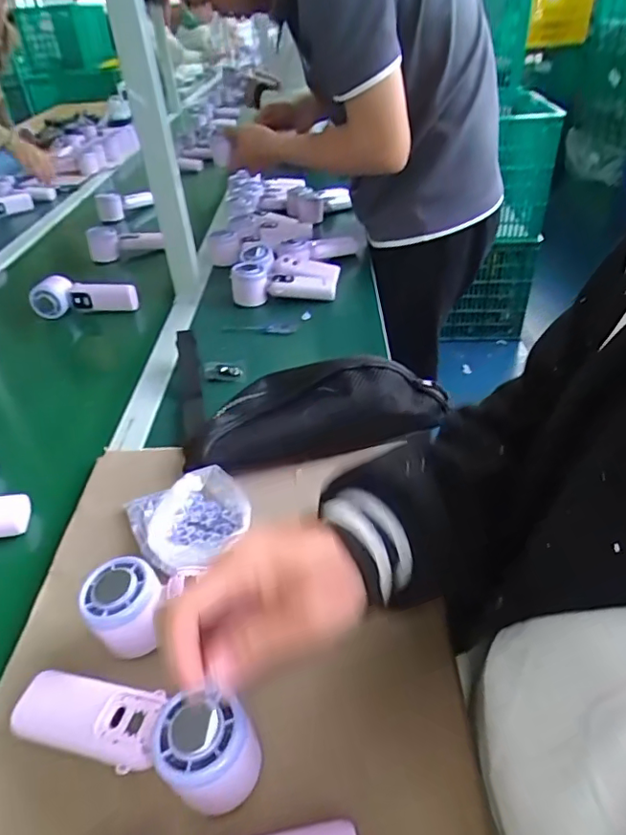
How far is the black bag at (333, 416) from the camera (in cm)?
59.8
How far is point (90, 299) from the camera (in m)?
0.892
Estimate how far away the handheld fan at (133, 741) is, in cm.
35.1
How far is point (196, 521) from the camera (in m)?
0.492
